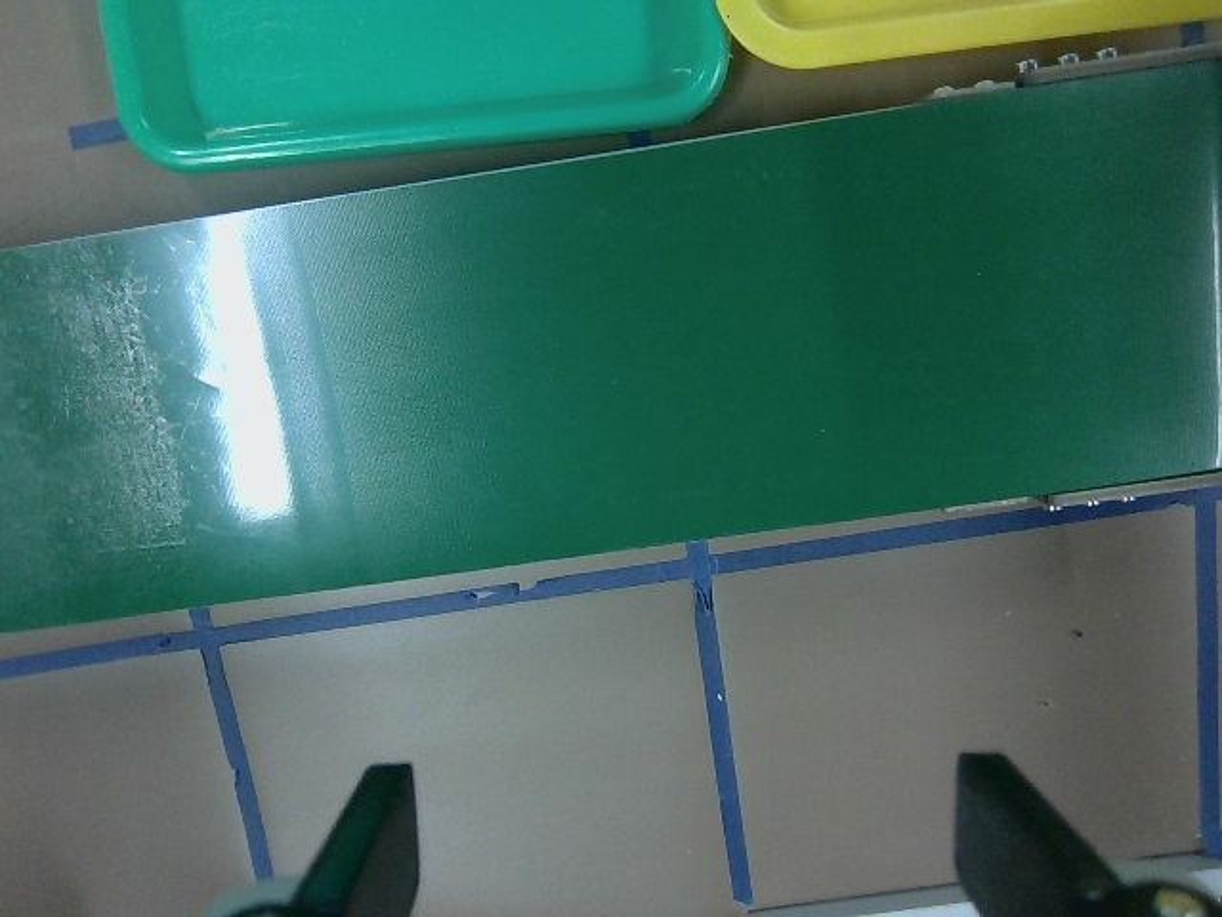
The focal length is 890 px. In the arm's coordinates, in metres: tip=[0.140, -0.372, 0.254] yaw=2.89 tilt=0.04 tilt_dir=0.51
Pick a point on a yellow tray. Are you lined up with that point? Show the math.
Yellow tray: at (791, 33)
Where the gripper would land: (659, 538)
Error right in the image ~ 0.057 m
Error up in the image ~ 0.196 m
Image right, in the arm's axes = (cos(yaw), sin(yaw)) = (cos(2.89), sin(2.89)) = (-0.969, 0.249)
Image up, in the arm's axes = (-sin(yaw), cos(yaw)) = (-0.249, -0.969)
Move = error right * image right + error up * image up = 0.057 * (-0.969, 0.249) + 0.196 * (-0.249, -0.969) = (-0.104, -0.176) m
Goal = tip + move = (0.140, -0.372) + (-0.104, -0.176) = (0.036, -0.548) m
Distance to move = sqrt((-0.104)**2 + (-0.176)**2) = 0.204 m
Lined up (within 0.02 m)? 0.204 >= 0.02, so no
